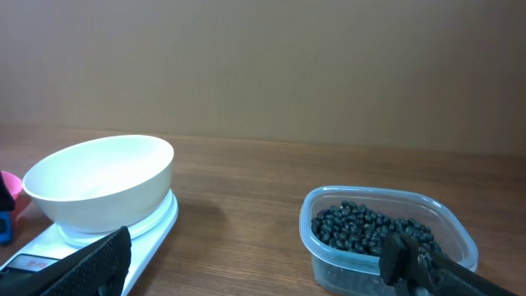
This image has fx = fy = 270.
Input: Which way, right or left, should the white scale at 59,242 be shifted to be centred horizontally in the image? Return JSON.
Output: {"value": "right"}
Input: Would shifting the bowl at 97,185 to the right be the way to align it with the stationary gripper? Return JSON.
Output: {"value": true}
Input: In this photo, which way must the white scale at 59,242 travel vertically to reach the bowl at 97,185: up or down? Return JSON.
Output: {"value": "up"}
